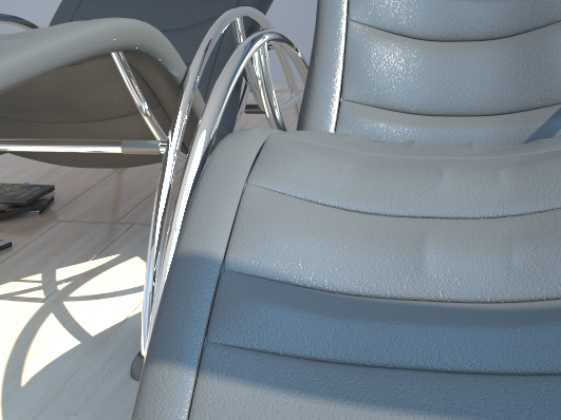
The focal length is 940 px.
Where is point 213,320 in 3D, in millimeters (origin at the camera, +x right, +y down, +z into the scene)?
(-82, 136, 1155)

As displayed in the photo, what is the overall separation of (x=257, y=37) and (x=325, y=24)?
395mm

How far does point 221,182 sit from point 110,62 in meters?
0.79

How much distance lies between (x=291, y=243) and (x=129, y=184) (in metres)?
2.17

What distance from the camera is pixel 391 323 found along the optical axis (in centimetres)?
113

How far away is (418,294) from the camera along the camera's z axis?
1.19m

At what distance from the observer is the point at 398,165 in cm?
143

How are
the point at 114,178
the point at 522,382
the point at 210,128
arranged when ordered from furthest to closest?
the point at 114,178
the point at 210,128
the point at 522,382

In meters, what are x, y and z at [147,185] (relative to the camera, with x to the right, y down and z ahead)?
(-0.48, -0.09, 3.33)

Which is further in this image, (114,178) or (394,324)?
(114,178)

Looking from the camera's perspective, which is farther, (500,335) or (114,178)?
(114,178)

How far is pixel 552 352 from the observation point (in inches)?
41.9

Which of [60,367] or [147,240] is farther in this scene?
[147,240]

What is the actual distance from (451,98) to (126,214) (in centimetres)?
128

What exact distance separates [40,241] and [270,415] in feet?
6.14

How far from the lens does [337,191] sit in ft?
4.46

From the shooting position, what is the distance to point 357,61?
7.04ft

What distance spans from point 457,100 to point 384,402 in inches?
46.5

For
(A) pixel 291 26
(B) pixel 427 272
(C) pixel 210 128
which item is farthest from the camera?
(A) pixel 291 26

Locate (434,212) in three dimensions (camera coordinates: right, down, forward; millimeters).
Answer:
(214, 3, 1314)

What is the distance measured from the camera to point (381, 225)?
129 centimetres

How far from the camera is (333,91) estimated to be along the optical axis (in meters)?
2.12

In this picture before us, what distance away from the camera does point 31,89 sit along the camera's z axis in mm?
2132
